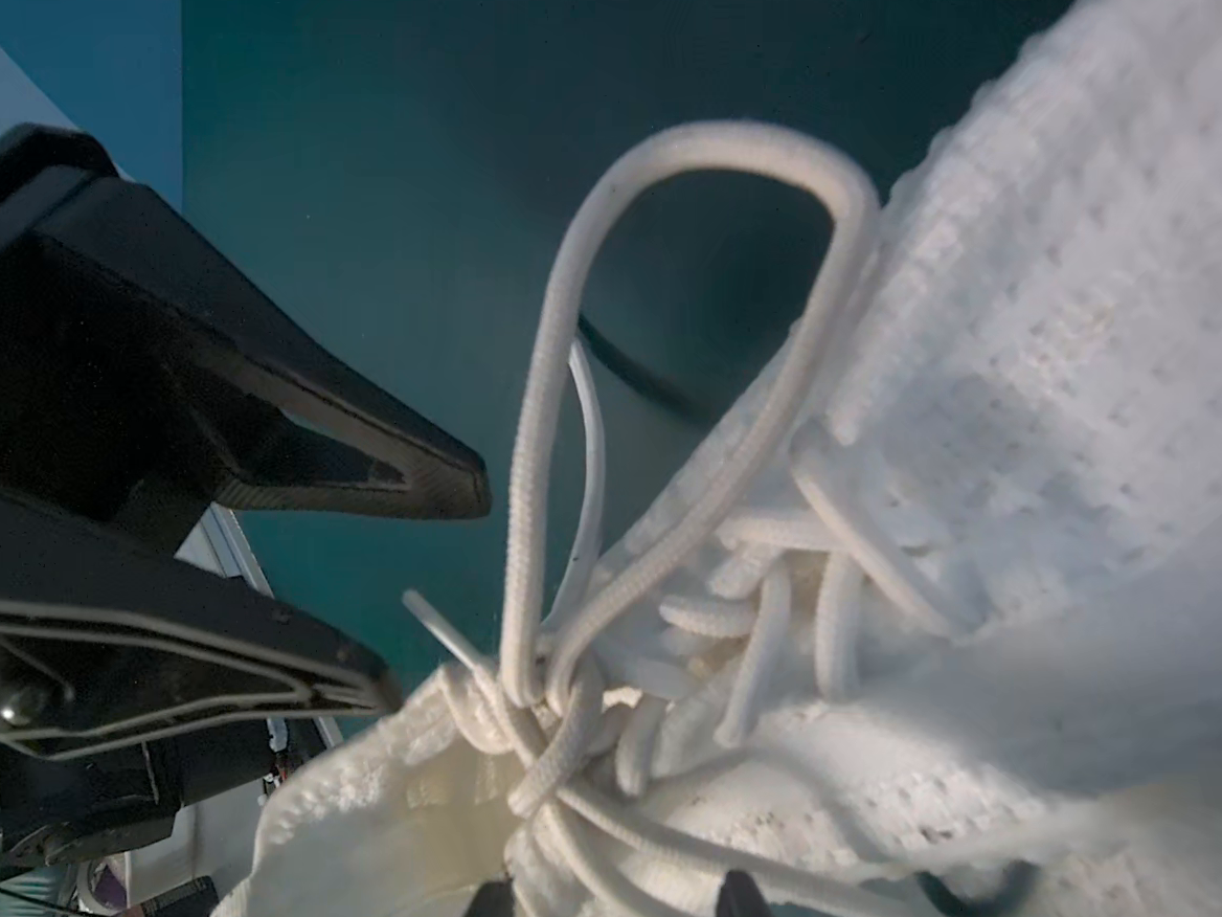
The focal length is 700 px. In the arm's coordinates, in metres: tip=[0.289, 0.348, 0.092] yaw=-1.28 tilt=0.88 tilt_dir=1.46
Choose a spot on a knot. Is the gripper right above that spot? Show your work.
Knot: pixel (546, 738)
Spot straight below the gripper: (767, 799)
Error right in the picture ~ -0.018 m
Error up in the picture ~ 0.015 m
Picture right, in the arm's axes = (cos(yaw), sin(yaw)) = (cos(-1.28), sin(-1.28)) = (0.287, -0.958)
Picture up, in the arm's axes = (-sin(yaw), cos(yaw)) = (0.958, 0.287)
Move = error right * picture right + error up * picture up = -0.018 * (0.287, -0.958) + 0.015 * (0.958, 0.287) = (0.009, 0.022) m
Target = tip + move = (0.289, 0.348) + (0.009, 0.022) = (0.298, 0.370) m
Length of the move = sqrt(0.009**2 + 0.022**2) = 0.024 m
Lined up (within 0.02 m)? 0.024 >= 0.02, so no
